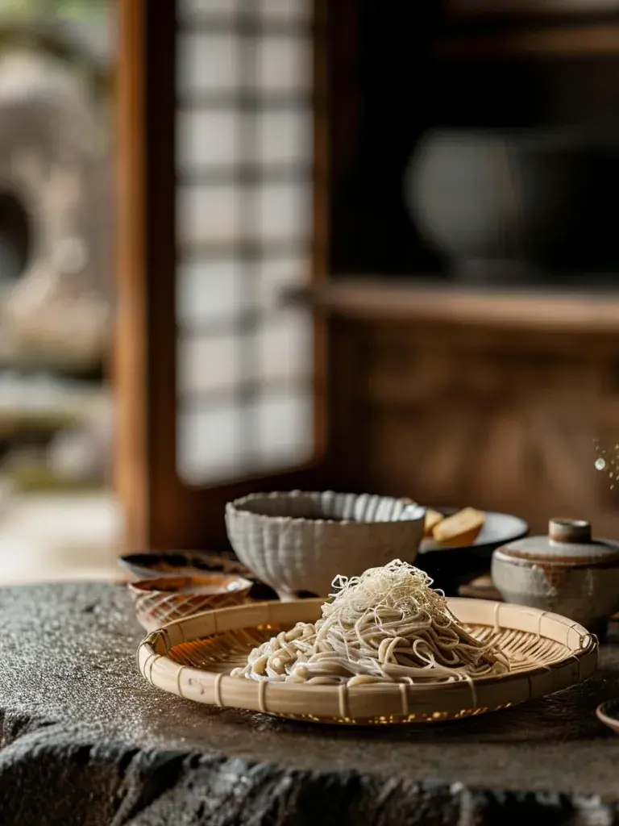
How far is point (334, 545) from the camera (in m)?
1.624
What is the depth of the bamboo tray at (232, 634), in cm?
148.1
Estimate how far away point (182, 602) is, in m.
1.638
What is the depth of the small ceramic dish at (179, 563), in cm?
175.6
